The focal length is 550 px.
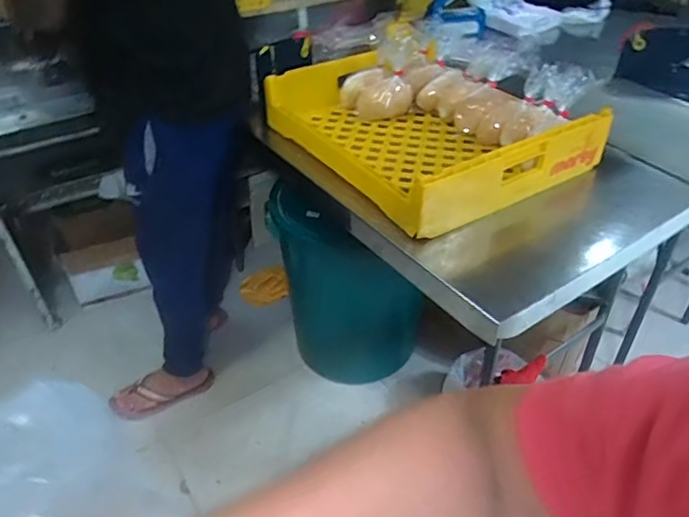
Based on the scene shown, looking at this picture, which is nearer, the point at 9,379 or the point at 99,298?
the point at 9,379

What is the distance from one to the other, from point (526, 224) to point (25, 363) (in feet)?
4.971

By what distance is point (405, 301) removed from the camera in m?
1.302

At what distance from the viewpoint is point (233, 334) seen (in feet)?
5.612

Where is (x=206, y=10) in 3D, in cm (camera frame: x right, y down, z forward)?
(-28.6, -51.3, 113.0)

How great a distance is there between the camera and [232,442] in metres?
1.437

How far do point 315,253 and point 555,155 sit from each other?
562mm

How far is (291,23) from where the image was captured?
179.5 centimetres

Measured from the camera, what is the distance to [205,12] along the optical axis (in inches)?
44.45

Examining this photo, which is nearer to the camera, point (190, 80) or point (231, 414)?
point (190, 80)

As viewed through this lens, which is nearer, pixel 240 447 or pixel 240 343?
pixel 240 447

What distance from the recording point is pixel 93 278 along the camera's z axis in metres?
1.786

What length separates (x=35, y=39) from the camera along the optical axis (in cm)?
136.6

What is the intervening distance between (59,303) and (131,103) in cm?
91.2

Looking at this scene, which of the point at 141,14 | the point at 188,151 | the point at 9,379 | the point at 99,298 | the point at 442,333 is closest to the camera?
the point at 141,14

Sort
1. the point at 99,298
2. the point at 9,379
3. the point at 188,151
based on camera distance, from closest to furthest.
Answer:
the point at 188,151
the point at 9,379
the point at 99,298

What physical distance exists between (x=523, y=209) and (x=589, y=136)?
20.7cm

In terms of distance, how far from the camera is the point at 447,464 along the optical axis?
0.256 metres

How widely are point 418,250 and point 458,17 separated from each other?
116.4cm

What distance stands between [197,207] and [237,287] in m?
0.614

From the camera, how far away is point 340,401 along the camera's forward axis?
1.520 m

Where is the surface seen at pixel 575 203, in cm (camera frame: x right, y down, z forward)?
(44.2, -10.6, 104.4)

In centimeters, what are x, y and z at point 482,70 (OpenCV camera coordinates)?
(30.8, -42.0, 121.7)
